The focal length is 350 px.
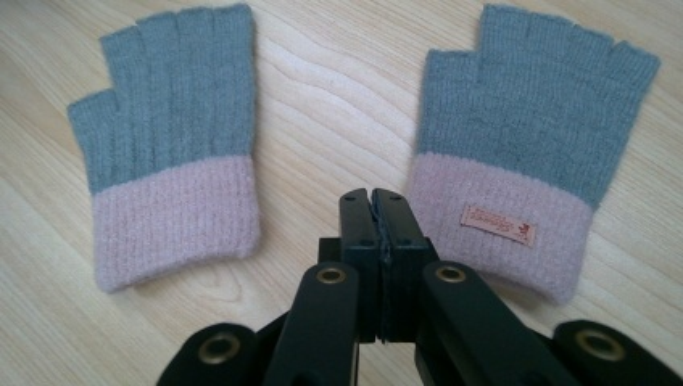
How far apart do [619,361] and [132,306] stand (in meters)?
0.190

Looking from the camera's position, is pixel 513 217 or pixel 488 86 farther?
pixel 488 86

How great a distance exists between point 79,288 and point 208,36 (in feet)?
0.509

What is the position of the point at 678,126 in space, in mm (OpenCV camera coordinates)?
(179, -36, 183)

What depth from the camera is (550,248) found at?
16.3 centimetres

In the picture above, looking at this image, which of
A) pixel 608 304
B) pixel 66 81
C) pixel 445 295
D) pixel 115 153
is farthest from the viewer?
pixel 66 81

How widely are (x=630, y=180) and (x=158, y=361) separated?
0.250 metres

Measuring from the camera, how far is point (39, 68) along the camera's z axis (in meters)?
0.213

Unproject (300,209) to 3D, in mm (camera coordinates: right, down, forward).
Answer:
(-20, 8, 181)

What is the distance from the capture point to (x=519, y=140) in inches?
7.04

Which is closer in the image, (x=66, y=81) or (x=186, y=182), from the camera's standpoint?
(x=186, y=182)

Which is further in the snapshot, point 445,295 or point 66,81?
point 66,81

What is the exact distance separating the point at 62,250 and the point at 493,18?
270 mm

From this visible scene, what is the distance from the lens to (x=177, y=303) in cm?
17.1

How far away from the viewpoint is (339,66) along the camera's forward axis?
0.663 ft

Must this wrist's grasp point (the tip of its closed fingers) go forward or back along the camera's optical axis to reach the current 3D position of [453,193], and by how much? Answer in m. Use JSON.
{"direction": "forward", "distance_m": 0.064}

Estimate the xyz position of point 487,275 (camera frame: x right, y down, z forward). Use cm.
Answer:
(6.9, 3.8, 16.2)

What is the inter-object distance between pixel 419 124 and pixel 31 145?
22.1cm

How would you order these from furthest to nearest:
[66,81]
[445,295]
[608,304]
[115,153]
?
1. [66,81]
2. [115,153]
3. [608,304]
4. [445,295]

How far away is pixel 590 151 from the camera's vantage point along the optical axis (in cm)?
17.9

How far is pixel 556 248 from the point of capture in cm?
16.3

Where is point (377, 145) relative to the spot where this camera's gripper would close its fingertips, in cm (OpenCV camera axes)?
(1.1, -3.4, 7.6)

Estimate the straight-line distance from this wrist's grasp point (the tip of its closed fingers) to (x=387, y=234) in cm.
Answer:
2.8

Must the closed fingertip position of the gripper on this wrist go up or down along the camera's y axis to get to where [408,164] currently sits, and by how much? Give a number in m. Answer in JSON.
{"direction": "up", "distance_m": 0.024}

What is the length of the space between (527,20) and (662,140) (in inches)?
3.80

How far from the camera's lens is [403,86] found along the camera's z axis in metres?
0.197

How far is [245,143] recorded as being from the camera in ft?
0.625
